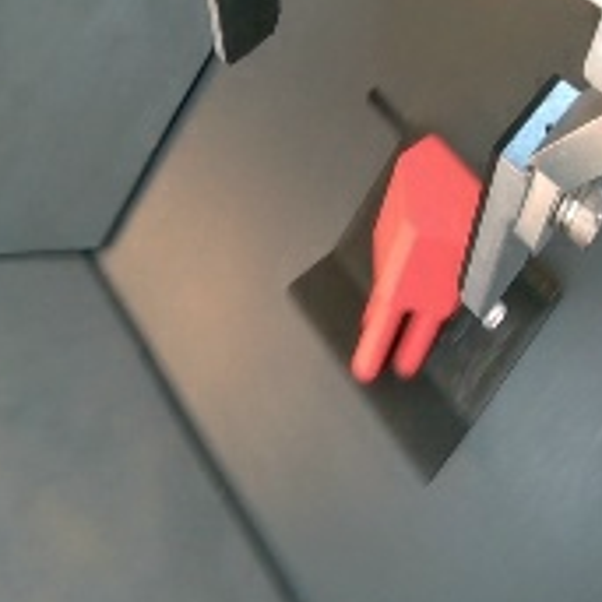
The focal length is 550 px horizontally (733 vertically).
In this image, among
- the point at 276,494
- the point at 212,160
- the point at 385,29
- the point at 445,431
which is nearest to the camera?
the point at 445,431

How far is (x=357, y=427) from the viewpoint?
35.9cm

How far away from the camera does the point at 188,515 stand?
0.383m

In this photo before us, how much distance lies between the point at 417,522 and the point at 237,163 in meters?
0.222

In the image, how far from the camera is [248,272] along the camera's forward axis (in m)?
0.397

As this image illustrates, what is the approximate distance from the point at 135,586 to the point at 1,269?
0.719 ft

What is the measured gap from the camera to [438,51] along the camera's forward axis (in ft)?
1.113

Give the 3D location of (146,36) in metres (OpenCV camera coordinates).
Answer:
(-0.113, -0.146, 0.398)

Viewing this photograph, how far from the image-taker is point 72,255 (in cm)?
45.6

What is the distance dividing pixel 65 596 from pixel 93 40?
28.1 centimetres

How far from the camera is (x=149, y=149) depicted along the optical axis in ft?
1.404

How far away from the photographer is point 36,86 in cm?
40.1

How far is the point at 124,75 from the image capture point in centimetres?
40.6

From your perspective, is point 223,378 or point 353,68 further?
point 223,378

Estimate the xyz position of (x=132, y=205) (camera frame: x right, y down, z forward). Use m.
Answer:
(-0.135, -0.058, 0.445)

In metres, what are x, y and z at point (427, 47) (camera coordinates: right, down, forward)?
(0.082, -0.123, 0.342)

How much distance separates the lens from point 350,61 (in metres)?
0.365

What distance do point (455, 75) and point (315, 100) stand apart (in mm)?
97

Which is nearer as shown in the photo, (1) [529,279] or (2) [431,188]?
(2) [431,188]

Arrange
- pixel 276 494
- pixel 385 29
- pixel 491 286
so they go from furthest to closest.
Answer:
pixel 276 494, pixel 385 29, pixel 491 286

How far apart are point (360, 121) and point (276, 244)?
0.087 m

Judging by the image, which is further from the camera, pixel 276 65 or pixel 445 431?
pixel 276 65

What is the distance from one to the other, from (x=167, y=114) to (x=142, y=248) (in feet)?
0.268
